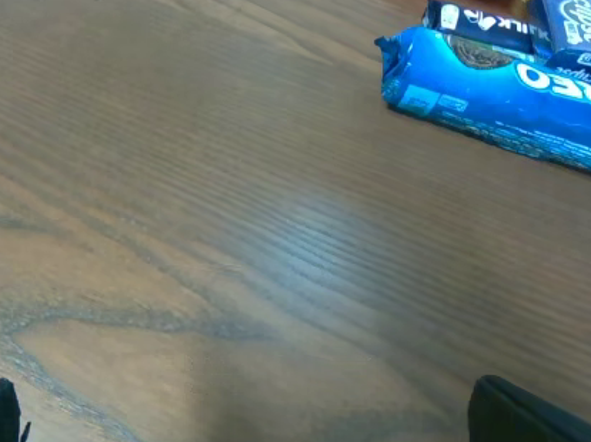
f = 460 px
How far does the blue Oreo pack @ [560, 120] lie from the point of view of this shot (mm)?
approx. 237 mm
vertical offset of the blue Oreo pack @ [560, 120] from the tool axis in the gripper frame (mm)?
31 mm up
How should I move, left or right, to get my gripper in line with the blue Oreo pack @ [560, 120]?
right
